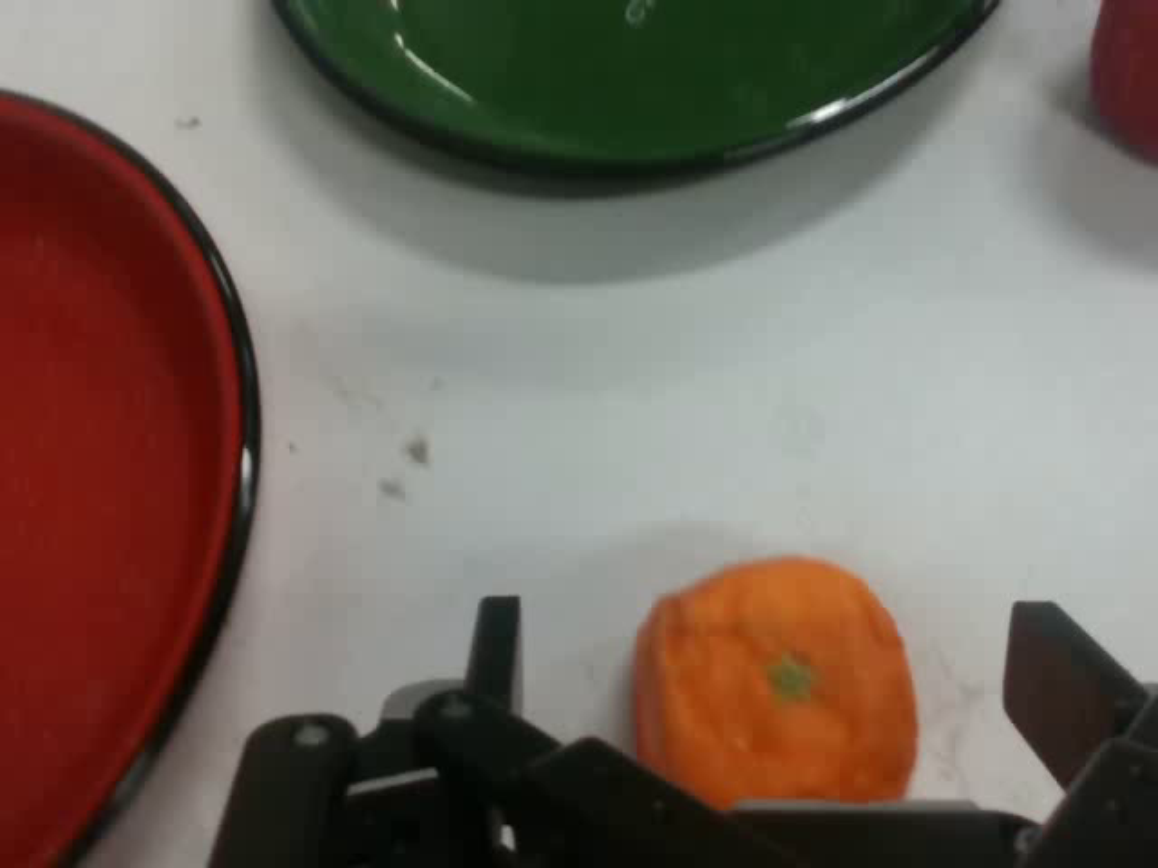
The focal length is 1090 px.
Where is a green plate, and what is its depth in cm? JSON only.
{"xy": [561, 85], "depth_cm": 30.5}
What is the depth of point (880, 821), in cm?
10.5
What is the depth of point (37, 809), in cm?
24.6
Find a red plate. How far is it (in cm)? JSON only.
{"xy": [127, 353], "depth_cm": 28.9}
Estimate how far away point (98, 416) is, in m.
0.28
